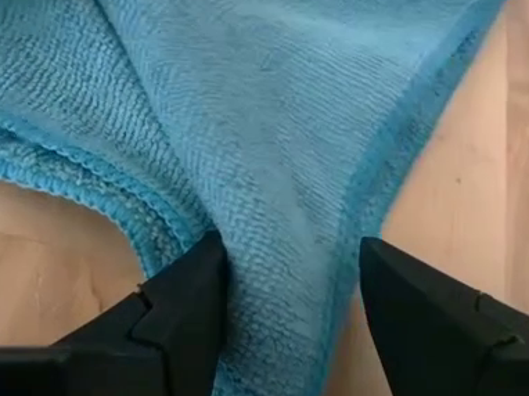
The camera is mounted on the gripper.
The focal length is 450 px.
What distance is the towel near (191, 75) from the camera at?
10.9 centimetres
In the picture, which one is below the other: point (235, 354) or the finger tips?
Point (235, 354)
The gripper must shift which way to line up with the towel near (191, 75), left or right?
Left
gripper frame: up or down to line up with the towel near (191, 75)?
Up
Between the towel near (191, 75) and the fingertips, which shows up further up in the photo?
The towel near (191, 75)
